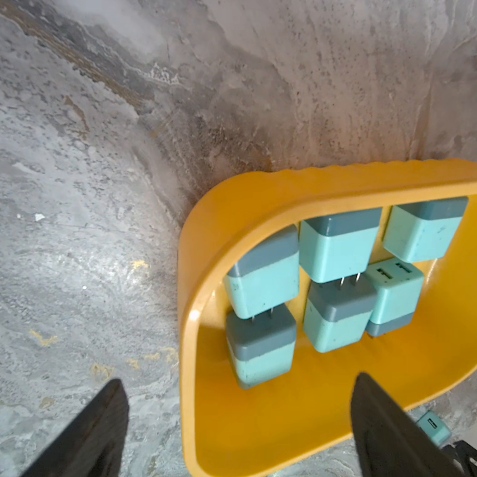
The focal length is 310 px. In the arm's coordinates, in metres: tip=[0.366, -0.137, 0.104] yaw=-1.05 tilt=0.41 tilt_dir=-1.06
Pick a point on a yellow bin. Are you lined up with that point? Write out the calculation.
Yellow bin: pixel (189, 314)
Spot straight below the gripper: (175, 241)
Offset right in the picture ≈ -0.009 m, after correcting for the viewing angle (in raw pixels, the point is right of the landing spot)
Offset up in the picture ≈ 0.013 m, after correcting for the viewing angle (in raw pixels, the point is below the landing spot)
Picture right, in the arm's axes = (cos(yaw), sin(yaw)) = (cos(-1.05), sin(-1.05)) = (0.498, -0.867)
Picture up, in the arm's axes = (-sin(yaw), cos(yaw)) = (0.867, 0.498)
Move = offset right × picture right + offset up × picture up = -0.009 × (0.498, -0.867) + 0.013 × (0.867, 0.498) = (0.007, 0.014) m
Target = tip + move = (0.366, -0.137) + (0.007, 0.014) = (0.373, -0.123) m
Distance to move = √(0.007² + 0.014²) = 0.016 m
Lined up (within 0.02 m)? 0.016 < 0.02, so yes
